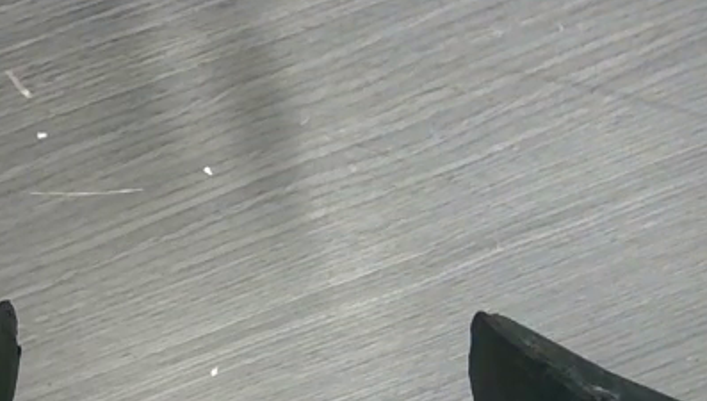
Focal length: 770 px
Along the camera's viewing axis, the spot at pixel 371,230 is 27.4 cm out.
Along the camera's viewing axis, the spot at pixel 317,339 is 27.8 cm out.
Along the camera's viewing axis, the spot at pixel 282,400 is 27.9 cm out.
Along the camera's viewing axis, the spot at pixel 668,148 is 29.2 cm out.
Along the camera's viewing axis, the spot at pixel 326,229 is 27.0 cm out.
